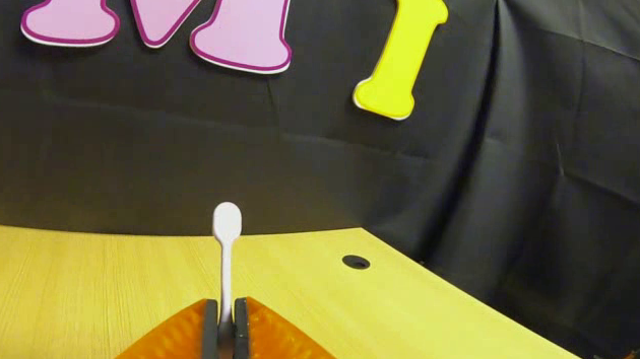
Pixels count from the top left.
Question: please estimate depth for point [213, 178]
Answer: 45.7 cm

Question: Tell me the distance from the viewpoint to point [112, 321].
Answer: 26.8 cm

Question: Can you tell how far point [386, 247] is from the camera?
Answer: 66.1 cm

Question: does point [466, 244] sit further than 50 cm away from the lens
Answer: yes

